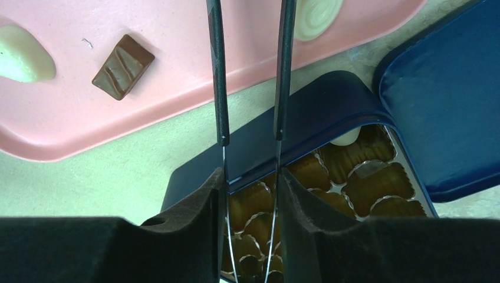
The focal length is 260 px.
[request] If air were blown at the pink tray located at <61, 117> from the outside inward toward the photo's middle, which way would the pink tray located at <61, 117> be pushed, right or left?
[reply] right
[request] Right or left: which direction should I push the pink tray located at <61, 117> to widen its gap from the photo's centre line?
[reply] left
